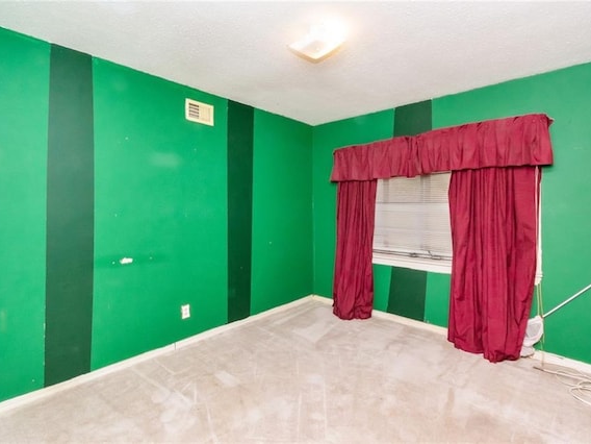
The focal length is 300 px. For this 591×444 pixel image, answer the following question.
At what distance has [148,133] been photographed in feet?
7.89

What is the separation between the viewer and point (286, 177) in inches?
143

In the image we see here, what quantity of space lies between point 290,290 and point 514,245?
234 centimetres

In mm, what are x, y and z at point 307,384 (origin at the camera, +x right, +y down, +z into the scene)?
(82, 1141, 2084)

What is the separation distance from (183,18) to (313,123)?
2.34 m

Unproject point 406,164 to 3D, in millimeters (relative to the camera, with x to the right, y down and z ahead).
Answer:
(1125, -589, 3029)

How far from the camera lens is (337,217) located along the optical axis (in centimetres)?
360

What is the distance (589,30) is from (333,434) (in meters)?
2.84

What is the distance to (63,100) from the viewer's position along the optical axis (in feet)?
6.57

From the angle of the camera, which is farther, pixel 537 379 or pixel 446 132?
pixel 446 132

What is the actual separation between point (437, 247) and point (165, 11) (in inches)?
115

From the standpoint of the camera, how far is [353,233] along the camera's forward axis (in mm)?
3408

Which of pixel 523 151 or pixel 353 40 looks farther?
pixel 523 151

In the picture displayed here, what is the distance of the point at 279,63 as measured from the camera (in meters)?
2.21

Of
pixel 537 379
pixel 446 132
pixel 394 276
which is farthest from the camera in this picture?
pixel 394 276

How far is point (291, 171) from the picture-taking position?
369 centimetres

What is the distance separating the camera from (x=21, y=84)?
6.05 ft

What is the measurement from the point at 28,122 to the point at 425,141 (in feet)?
10.4

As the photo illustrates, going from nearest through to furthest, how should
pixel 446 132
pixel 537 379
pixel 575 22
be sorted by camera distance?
pixel 575 22 → pixel 537 379 → pixel 446 132

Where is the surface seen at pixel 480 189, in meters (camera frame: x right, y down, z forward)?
(1.61, -0.29, 2.61)

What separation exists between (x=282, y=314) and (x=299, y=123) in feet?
7.77

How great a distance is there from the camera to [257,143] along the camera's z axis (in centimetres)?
327
